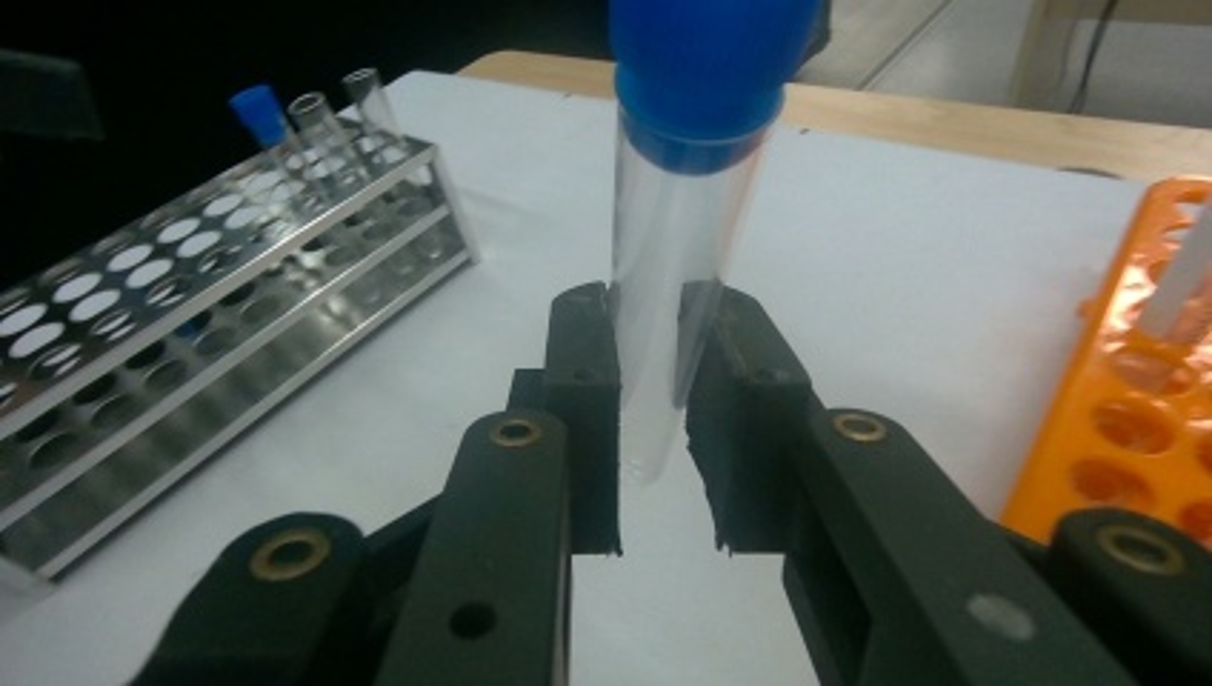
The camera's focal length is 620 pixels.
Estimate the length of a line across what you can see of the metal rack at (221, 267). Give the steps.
Real span ≈ 11.4 cm
Edge pixels: (119, 231), (259, 416)
Span in pixels = √((259 - 119)² + (416 - 231)²) = 232 px
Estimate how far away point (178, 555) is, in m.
0.249
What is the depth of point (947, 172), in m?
0.337
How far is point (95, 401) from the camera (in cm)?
25.9
